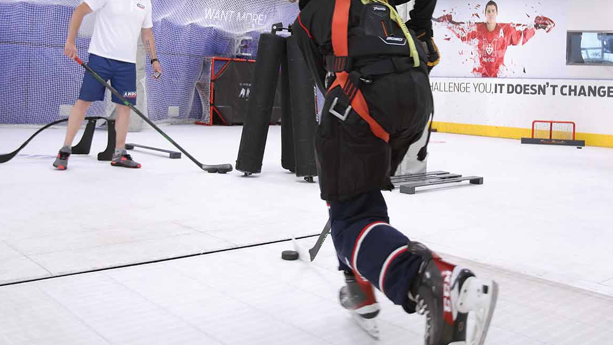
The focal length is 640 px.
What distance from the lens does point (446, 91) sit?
487 inches

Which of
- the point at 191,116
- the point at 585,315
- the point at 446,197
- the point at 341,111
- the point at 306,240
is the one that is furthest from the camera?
the point at 191,116

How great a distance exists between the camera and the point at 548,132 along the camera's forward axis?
424 inches

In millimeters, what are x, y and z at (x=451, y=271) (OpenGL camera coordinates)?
(337, -228, -1481)

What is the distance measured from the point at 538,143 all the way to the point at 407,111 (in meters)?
9.15

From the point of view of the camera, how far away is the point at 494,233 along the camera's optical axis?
3.37 metres

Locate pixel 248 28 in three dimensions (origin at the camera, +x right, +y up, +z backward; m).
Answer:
(-1.16, 2.88, -12.79)

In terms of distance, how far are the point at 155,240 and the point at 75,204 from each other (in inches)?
41.0

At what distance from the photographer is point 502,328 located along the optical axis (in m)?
2.01

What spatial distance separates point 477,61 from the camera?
11.9m

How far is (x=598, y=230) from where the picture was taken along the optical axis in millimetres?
3525

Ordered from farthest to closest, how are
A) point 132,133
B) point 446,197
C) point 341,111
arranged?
point 132,133 → point 446,197 → point 341,111

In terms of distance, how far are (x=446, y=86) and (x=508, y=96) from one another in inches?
54.3

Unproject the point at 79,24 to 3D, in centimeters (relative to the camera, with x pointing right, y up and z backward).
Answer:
(-178, 117, -512)

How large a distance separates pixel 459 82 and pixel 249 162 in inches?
314

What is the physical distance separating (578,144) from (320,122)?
30.2 feet

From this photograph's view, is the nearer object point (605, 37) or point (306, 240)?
point (306, 240)

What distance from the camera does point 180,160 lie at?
6.32 metres

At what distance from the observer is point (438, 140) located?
33.5ft

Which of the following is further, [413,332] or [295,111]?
[295,111]

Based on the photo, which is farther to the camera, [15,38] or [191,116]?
[191,116]

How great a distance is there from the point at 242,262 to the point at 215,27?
34.4 ft

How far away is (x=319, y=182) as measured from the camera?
5.68 feet
